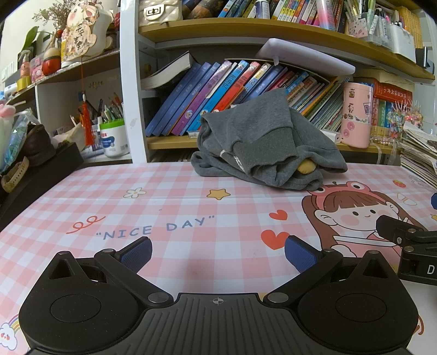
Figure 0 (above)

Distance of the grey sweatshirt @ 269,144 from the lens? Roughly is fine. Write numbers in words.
Eleven inches.
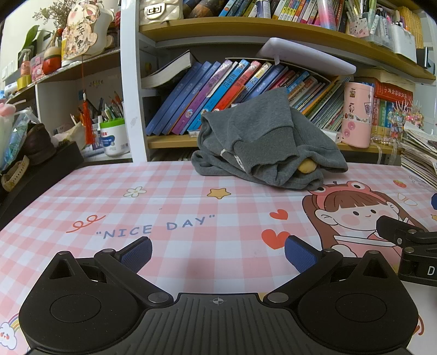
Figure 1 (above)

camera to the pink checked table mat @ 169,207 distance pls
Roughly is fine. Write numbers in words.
Eleven inches.
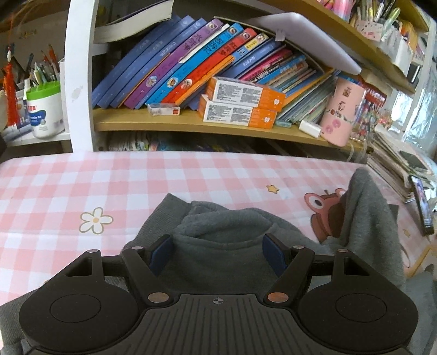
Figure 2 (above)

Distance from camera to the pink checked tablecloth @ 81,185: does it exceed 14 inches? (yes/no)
No.
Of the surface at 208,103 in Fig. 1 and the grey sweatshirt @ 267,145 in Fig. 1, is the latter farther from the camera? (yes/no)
No.
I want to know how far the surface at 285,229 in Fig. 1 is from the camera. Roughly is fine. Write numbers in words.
Nine inches.
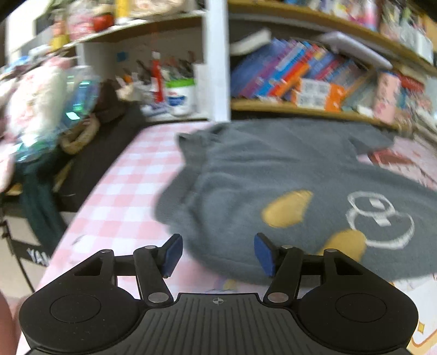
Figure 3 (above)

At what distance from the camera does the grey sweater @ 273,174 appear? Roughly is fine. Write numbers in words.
Ten inches.
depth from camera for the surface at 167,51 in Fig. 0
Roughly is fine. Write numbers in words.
Nineteen inches.
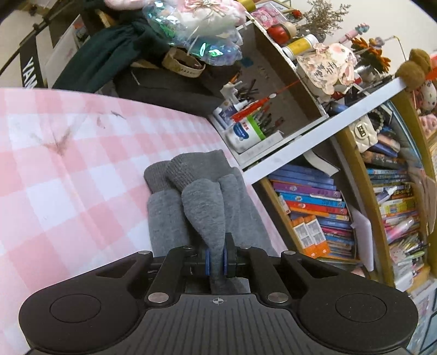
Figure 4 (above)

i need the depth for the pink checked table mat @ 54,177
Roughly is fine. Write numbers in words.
Four inches.
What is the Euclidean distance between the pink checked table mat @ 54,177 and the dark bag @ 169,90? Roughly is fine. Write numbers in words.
Ten inches.
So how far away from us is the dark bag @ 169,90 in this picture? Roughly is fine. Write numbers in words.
Twelve inches.
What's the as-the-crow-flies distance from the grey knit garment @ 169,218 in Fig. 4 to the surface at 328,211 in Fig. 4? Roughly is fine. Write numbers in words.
Twenty-four inches.
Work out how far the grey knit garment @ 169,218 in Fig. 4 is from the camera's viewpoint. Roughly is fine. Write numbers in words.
Six inches.
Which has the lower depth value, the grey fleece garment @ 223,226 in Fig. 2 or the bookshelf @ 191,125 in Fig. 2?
The grey fleece garment.
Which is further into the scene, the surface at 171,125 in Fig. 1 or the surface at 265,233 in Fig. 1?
The surface at 171,125 in Fig. 1.
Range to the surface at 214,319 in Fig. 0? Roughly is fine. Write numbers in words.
Two inches.
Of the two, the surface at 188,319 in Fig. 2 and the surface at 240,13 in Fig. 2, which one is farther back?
The surface at 240,13 in Fig. 2.
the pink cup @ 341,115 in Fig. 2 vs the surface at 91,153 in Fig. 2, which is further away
The pink cup @ 341,115 in Fig. 2.
